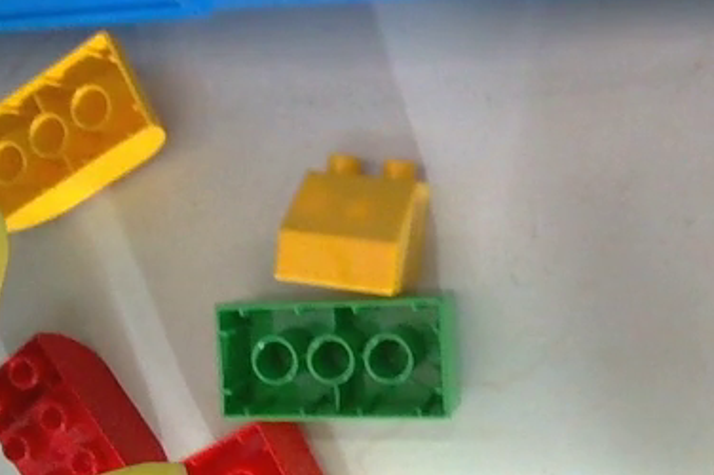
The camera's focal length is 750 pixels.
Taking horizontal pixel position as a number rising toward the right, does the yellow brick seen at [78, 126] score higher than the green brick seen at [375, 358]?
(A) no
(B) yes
(A)
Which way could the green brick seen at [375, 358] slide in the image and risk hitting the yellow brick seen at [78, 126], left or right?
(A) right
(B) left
(B)
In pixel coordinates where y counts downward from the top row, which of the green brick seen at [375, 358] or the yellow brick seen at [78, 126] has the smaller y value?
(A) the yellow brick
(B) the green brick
(A)
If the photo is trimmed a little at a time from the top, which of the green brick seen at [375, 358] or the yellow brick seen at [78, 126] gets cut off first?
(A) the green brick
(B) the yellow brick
(B)
